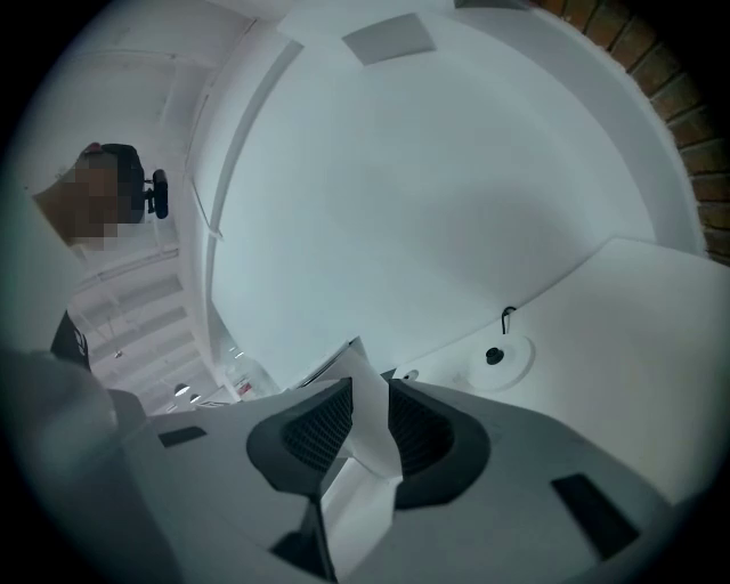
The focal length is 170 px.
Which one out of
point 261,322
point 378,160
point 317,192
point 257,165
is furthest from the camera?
point 261,322

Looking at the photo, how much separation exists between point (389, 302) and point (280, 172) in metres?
0.673

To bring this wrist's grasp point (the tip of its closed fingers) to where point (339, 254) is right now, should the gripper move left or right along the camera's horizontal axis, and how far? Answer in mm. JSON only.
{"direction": "left", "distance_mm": 96}

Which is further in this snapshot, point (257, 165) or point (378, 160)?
point (257, 165)

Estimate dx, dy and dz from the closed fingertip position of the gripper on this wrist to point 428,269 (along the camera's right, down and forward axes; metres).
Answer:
(0.165, -0.123, 0.347)

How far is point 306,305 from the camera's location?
0.727m

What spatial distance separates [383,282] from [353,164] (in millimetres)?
372

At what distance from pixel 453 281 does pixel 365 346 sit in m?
0.399

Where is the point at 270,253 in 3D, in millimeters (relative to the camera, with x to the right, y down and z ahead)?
(-465, -196, 734)

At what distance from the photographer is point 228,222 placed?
2.803ft

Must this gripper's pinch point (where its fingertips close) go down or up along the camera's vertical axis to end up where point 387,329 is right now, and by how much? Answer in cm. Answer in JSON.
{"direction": "down", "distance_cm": 6.2}

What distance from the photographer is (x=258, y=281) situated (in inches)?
33.94

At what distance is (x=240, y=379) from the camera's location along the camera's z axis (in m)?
1.193

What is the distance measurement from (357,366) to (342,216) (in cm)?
44.8

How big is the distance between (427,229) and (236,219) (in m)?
1.022

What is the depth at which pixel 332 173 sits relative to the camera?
1.571 ft

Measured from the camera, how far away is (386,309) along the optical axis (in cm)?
55.4

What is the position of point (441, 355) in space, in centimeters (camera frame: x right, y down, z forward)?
(21.4, 17.9, 47.8)

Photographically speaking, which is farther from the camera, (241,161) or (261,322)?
(261,322)

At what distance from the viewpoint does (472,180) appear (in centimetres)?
33.1

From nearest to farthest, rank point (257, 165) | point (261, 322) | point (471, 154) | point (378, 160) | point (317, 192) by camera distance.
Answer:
point (471, 154), point (378, 160), point (317, 192), point (257, 165), point (261, 322)

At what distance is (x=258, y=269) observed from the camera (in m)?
0.828

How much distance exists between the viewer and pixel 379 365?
65.4cm

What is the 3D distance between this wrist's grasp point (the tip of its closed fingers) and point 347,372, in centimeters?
15.8

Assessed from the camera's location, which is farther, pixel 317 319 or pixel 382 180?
pixel 317 319

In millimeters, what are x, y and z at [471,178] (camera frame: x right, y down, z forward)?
(242, -279, 330)

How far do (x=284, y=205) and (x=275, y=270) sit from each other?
1.000 feet
